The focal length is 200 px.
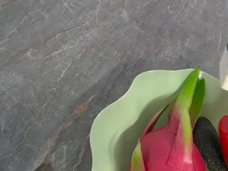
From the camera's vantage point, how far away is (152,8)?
0.364 m

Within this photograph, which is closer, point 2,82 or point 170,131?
point 170,131

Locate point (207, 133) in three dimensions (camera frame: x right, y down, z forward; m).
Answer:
(0.120, 0.057, 0.254)

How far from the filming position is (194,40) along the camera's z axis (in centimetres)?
35.6

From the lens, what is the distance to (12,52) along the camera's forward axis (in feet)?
0.974

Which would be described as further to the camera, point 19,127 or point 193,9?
point 193,9

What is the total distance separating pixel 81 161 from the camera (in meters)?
0.266

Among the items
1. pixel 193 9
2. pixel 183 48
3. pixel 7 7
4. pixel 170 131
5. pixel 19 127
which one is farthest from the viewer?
pixel 193 9

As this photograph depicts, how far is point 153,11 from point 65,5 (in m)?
0.150

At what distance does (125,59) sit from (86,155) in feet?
0.447

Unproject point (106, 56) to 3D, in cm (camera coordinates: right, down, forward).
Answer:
(-0.9, -4.3, 31.7)

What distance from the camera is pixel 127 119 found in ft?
0.826

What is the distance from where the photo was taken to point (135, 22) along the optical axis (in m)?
0.347

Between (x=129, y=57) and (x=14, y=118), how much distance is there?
16.8cm

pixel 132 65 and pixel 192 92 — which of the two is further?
pixel 132 65

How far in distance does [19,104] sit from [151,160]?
0.567ft

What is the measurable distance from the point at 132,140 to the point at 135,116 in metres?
0.028

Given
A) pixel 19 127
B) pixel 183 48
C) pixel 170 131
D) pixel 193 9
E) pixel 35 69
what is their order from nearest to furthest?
1. pixel 170 131
2. pixel 19 127
3. pixel 35 69
4. pixel 183 48
5. pixel 193 9

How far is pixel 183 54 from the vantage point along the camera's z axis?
34.2cm

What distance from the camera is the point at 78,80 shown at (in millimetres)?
298

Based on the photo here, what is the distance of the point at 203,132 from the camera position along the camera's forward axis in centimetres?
25.5

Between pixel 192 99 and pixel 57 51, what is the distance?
0.642ft

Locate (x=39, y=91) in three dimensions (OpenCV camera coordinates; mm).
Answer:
(-91, 5, 285)
